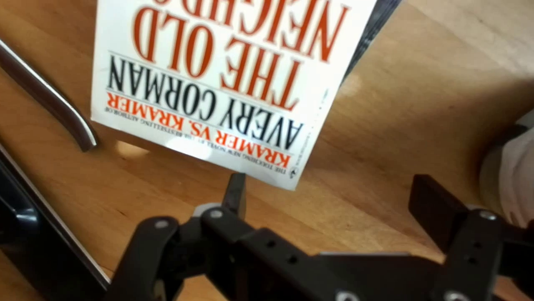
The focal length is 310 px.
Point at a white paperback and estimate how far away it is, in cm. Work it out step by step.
Position in the image: (219, 70)
Endpoints: (91, 94), (335, 94)
Apparent span = 335 - 91 = 244 px
Real span ≈ 11.0 cm
Depth = focal length × real span / apparent span = 310 × 11.0 / 244 = 14.0 cm
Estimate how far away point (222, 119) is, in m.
0.140
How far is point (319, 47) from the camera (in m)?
0.124
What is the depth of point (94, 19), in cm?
17.9
